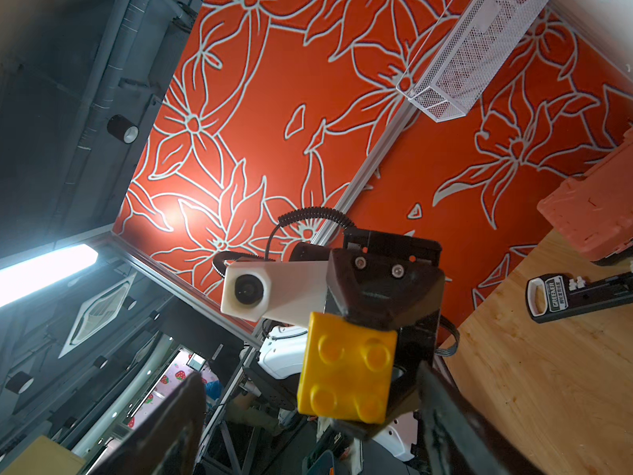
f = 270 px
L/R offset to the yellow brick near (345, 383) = Right by 1.1 cm
